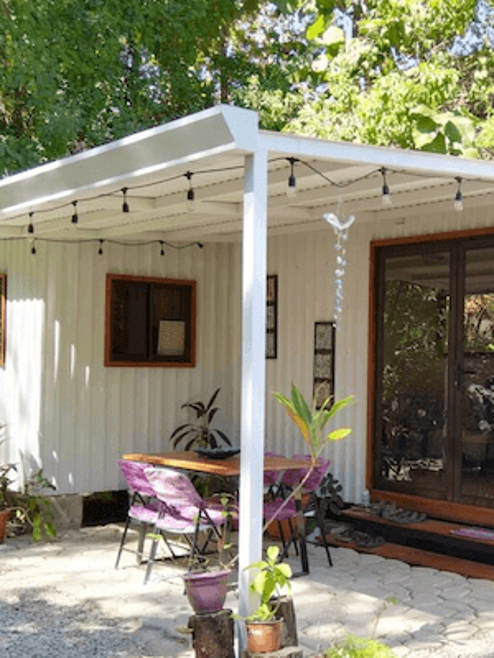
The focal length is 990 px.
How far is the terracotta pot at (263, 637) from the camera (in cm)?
447.7
